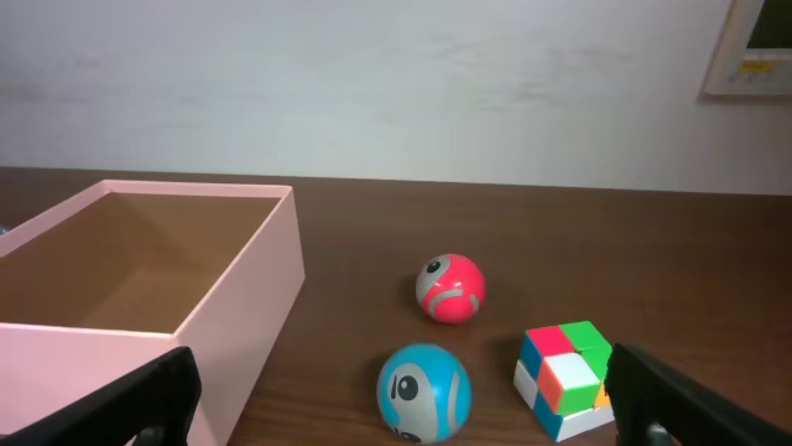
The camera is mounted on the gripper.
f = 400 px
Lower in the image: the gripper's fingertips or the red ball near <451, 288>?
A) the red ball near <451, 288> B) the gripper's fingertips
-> B
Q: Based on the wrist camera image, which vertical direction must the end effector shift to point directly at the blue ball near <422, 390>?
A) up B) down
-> B
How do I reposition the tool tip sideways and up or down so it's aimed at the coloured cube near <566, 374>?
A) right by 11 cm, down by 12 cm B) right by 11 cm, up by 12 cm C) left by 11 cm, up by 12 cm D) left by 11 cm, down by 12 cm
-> A
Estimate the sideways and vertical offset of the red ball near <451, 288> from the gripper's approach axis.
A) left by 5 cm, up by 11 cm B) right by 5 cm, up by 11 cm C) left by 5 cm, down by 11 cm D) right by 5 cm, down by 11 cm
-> D
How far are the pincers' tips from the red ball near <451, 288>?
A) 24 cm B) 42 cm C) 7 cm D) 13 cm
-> A
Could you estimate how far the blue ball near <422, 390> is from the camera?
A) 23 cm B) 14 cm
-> A
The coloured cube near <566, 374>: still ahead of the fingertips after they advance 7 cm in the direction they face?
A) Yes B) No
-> A
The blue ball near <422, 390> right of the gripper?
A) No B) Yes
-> B
